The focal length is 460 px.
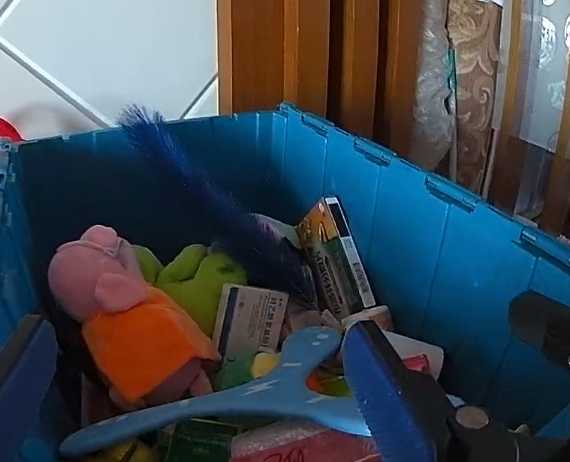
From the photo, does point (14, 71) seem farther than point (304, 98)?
No

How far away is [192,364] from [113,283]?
93mm

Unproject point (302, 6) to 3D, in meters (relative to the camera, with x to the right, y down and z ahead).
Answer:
(0.044, -0.402, 0.765)

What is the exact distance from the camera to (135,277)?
39.8cm

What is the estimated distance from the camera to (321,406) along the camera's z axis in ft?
0.828

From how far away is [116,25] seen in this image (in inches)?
28.53

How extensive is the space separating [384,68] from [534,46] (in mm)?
568

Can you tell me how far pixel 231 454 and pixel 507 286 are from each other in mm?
241

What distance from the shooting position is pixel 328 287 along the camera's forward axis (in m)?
0.513

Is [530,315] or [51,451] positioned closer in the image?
[530,315]

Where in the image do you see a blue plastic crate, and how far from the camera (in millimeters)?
(459, 234), 381 millimeters

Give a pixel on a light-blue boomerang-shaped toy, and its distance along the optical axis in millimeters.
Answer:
[233,400], 274 millimeters

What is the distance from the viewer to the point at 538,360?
0.315m

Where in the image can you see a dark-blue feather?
(218,205)

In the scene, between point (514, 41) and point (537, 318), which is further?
point (514, 41)

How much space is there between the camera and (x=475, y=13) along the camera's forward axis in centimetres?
100.1

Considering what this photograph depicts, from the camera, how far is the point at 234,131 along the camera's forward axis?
61.2 cm

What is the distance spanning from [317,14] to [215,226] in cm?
51.5

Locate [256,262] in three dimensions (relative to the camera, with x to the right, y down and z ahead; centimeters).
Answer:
(-2.9, 3.3, 47.7)

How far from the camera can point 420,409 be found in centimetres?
8.6

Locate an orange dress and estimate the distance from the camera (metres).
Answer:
[122,317], 0.351 metres
